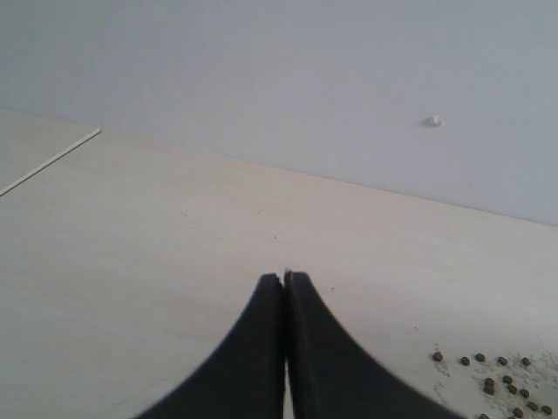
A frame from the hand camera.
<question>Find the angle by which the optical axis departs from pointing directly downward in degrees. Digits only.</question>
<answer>61</answer>
